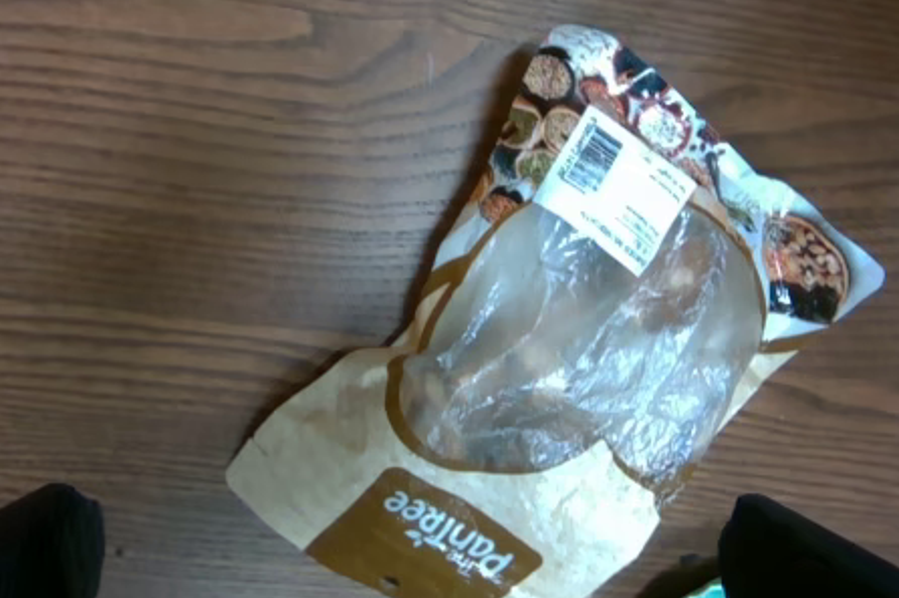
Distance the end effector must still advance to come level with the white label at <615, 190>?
13.9 centimeters

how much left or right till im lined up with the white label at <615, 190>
Right by 7.0 centimeters

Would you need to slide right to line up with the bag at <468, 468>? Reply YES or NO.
YES

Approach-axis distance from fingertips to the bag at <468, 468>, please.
10.2 centimeters

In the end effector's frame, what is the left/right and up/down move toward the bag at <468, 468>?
Right by 2.2 centimeters, down by 7.9 centimeters

